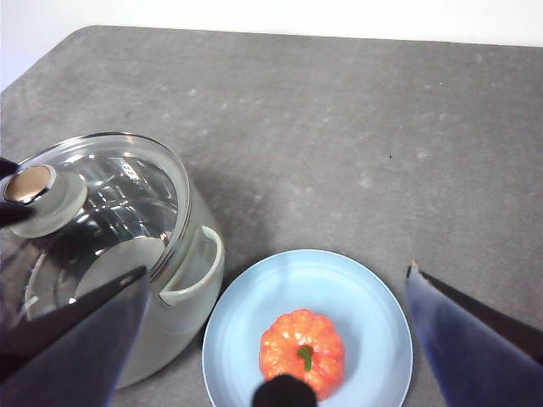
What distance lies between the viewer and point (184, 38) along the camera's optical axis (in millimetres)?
809

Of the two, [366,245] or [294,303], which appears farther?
[366,245]

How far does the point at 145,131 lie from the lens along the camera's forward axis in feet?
2.09

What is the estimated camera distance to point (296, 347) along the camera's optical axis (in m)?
0.33

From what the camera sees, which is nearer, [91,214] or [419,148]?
[91,214]

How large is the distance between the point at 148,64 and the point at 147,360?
2.009 feet

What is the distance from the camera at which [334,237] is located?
1.505 ft

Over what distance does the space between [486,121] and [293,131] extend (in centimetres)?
27.0

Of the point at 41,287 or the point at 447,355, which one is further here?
the point at 41,287

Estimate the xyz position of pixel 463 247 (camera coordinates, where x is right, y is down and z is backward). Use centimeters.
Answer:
(20.5, 5.0, -42.6)

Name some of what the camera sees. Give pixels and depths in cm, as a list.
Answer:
- plate [255, 297]: 42.0 cm
- pumpkin [301, 351]: 32.7 cm

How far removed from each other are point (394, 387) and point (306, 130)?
14.59 inches

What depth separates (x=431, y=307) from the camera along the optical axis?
4.43 inches

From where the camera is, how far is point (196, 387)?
0.38 meters

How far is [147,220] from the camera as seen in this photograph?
1.523 ft

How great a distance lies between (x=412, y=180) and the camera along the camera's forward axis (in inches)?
19.41

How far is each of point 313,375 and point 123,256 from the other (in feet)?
0.92

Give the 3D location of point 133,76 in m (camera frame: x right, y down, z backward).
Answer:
(-0.281, -0.244, -0.747)
